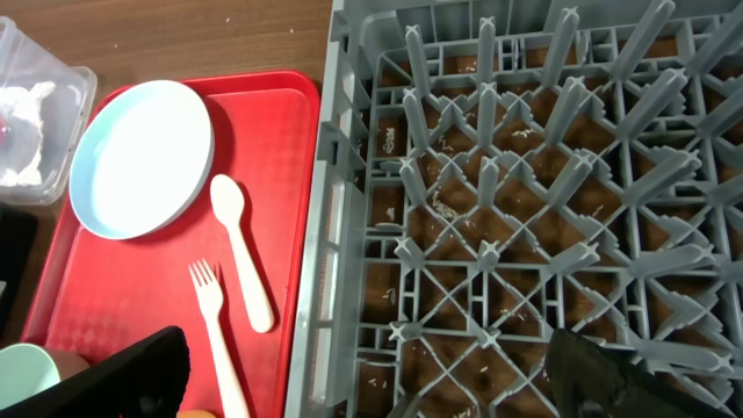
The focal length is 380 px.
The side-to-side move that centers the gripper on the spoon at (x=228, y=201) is 13.9cm to the left.
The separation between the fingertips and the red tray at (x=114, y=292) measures 39.3cm.
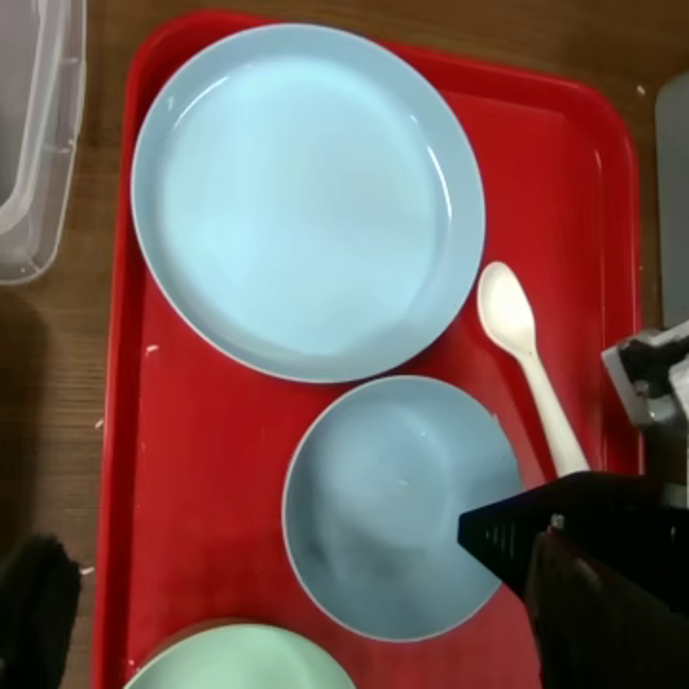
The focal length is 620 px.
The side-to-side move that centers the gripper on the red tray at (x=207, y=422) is 4.7cm to the left.
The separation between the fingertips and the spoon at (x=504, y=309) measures 28.0cm.
